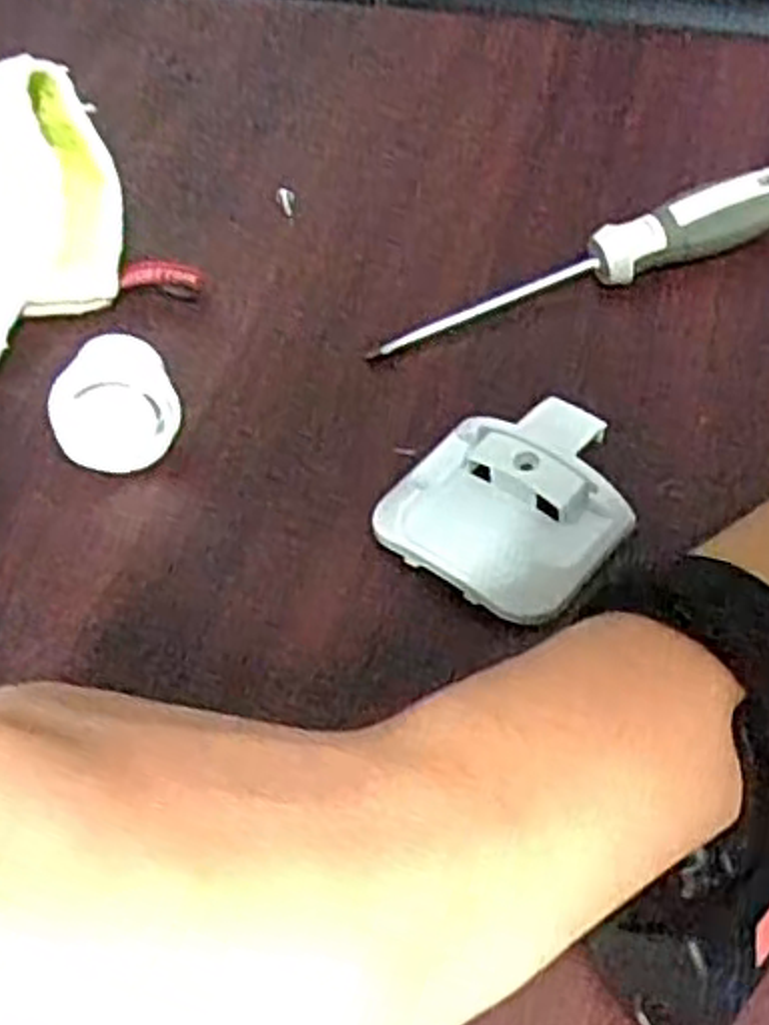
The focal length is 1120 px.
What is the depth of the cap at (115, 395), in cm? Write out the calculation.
Edges: (114, 333), (114, 476)
Physical span ≈ 5.0 cm
Apparent span = 476 − 333 = 143 px
Distance from the camera = focal length × physical span / apparent span = 1120 × 5.0 / 143 = 39.2 cm
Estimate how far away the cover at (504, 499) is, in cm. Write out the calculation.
Edges: (594, 414), (444, 584)
Physical span ≈ 7.5 cm
Apparent span = √((594 − 444)² + (584 − 414)²) = 227 px
Distance from the camera = focal length × physical span / apparent span = 1120 × 7.5 / 227 = 37.0 cm
